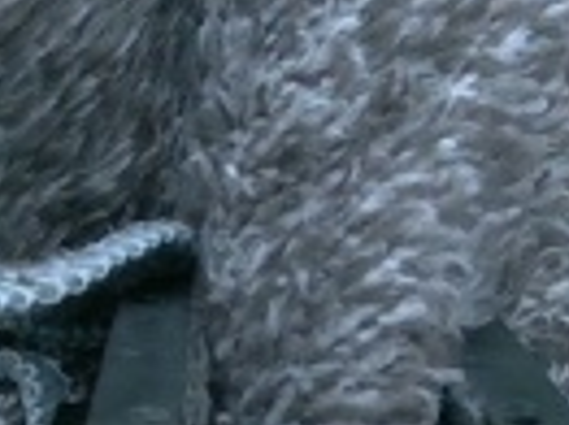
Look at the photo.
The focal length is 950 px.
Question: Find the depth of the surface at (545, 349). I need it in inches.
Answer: The camera is 4.0 inches from the surface at (545, 349).

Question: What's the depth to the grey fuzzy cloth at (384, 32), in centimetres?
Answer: It's roughly 8.5 centimetres from the lens.

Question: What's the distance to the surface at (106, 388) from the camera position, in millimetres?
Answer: Maybe 77 millimetres.

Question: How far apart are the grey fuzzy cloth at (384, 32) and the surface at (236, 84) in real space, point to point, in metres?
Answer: That's roughly 0.014 metres.

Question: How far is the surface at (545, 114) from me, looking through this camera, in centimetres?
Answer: It's 8.8 centimetres away.

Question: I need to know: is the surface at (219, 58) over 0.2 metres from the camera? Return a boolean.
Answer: false

